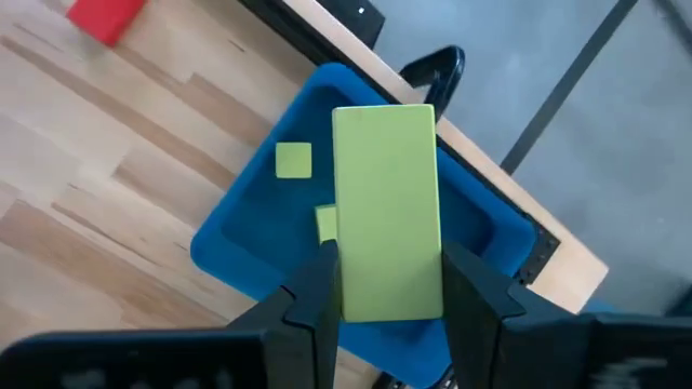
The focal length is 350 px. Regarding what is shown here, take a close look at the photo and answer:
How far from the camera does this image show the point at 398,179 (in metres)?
0.099

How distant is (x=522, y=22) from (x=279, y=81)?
52.76 inches

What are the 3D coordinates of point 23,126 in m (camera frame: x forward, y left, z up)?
(0.273, 0.259, 0.054)

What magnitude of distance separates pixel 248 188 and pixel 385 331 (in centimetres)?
21.5

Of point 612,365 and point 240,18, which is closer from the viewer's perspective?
point 612,365

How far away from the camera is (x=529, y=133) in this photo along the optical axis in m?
1.371

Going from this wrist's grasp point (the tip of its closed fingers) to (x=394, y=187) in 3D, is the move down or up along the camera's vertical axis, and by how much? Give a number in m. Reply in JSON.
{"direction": "up", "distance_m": 0.021}

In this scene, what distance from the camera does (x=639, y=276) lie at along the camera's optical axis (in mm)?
1657

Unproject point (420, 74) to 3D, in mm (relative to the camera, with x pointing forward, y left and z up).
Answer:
(362, -70, 126)

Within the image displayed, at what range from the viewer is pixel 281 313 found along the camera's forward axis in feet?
0.208

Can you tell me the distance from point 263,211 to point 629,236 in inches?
73.59

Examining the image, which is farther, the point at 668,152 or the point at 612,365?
the point at 668,152

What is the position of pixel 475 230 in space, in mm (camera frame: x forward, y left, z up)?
(385, -135, -38)

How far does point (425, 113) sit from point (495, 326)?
60mm

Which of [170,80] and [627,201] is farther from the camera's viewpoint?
[627,201]

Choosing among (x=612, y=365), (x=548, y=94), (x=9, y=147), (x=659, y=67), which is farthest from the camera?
(x=659, y=67)

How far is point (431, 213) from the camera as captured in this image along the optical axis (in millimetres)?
98

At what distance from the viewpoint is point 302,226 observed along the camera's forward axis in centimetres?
33.9

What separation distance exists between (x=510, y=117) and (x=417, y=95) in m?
1.163

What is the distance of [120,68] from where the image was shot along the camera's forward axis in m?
0.283

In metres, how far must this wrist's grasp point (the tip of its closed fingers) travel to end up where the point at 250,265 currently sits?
0.234

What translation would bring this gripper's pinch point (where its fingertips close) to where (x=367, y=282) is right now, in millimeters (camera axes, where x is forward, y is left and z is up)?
(-12, 6, -6)

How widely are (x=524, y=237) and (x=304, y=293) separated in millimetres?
330

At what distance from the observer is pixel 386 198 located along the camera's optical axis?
9.9 cm

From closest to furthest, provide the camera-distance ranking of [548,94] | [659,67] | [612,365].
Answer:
[612,365] < [548,94] < [659,67]

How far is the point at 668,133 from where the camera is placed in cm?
155.4

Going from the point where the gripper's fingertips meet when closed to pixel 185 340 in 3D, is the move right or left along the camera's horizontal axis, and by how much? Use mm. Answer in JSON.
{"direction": "left", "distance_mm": 28}
